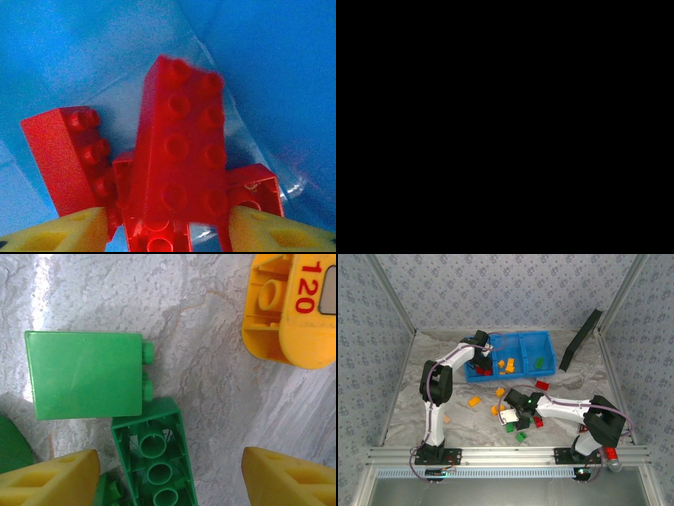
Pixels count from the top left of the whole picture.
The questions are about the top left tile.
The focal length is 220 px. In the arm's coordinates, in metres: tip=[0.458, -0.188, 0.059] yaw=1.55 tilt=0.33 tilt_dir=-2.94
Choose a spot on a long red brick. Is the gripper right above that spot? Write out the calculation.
Long red brick: at (178, 152)
Going straight down, the gripper lands at: (171, 189)
Offset right in the picture ≈ 0.005 m
Offset up in the picture ≈ 0.032 m
Picture right, in the arm's axes = (cos(yaw), sin(yaw)) = (cos(1.55), sin(1.55)) = (0.021, 1.000)
Picture up, in the arm's axes = (-sin(yaw), cos(yaw)) = (-1.000, 0.021)
Move = offset right × picture right + offset up × picture up = 0.005 × (0.021, 1.000) + 0.032 × (-1.000, 0.021) = (-0.032, 0.006) m
New position = tip + move = (0.458, -0.188) + (-0.032, 0.006) = (0.426, -0.182) m
Length of the move = √((-0.032)² + 0.006²) = 0.033 m
Lined up (within 0.02 m)? 0.033 ≥ 0.02, so no
